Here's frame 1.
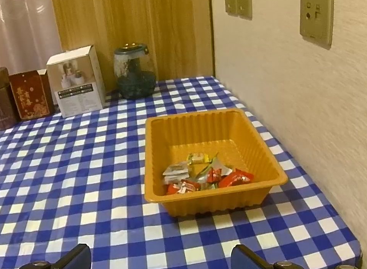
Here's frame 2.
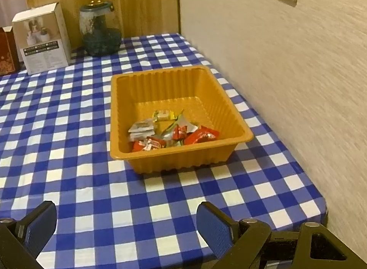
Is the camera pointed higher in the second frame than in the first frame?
no

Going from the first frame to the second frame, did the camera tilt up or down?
down

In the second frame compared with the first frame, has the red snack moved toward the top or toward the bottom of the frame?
toward the top

